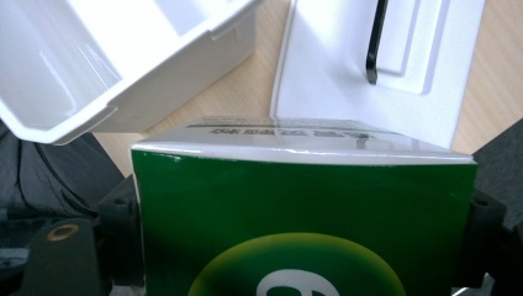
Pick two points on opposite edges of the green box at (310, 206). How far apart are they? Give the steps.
True span ≈ 6.7 cm
Edges: (141, 206), (468, 206)
Span in the image = 468 - 141 = 327 px
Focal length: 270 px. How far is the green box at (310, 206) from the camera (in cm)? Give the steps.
Distance = focal length × true span / span in the image = 270 × 6.7 / 327 = 5.5 cm
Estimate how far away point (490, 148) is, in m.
0.908
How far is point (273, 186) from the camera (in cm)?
5.3
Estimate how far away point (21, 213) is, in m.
0.298
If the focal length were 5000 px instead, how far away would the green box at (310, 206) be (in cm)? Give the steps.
Distance = focal length × true span / span in the image = 5000 × 6.7 / 327 = 102.4 cm
